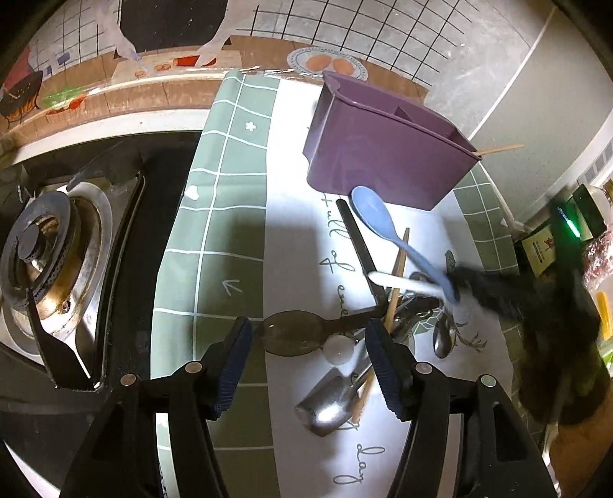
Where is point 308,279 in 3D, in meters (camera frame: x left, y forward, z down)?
(-0.001, 0.190, 0.016)

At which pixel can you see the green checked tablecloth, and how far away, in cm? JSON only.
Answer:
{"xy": [214, 214], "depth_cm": 18.8}

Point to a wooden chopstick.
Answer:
(498,148)

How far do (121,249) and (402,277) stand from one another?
0.26m

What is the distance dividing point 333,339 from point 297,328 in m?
0.03

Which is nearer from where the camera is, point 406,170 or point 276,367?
point 276,367

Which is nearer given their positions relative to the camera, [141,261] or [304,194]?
[141,261]

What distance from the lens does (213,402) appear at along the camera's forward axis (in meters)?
0.06

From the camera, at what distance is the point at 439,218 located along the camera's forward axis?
11.16 inches

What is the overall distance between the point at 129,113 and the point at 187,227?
0.28m

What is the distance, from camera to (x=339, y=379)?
0.16 metres

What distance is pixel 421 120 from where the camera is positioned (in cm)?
23.0

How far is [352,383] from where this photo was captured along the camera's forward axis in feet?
0.51

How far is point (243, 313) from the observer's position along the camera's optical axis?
0.16 metres

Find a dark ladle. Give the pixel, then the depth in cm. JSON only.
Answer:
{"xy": [294, 331], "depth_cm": 16.5}

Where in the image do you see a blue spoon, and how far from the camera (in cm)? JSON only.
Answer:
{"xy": [373, 214], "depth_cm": 23.0}

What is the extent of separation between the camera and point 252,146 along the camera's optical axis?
23.7 centimetres

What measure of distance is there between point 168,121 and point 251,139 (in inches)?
5.51

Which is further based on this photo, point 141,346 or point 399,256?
point 399,256

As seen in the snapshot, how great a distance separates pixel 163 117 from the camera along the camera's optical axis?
0.808 feet

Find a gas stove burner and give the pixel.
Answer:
[42, 244]

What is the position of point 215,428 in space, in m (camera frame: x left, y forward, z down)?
(0.060, 0.115, 0.111)

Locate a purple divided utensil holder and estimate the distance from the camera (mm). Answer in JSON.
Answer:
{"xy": [382, 153], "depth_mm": 195}
